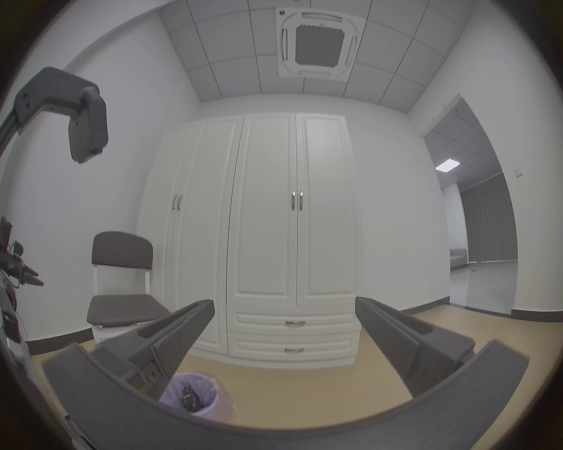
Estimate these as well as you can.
[INFO] closer to viewer the point at (381, 184) vs the point at (261, 197): point at (261, 197)
[INFO] the point at (335, 286) distance to camera (mm): 797
[INFO] lens-to-point at (294, 250) distance (mm): 840
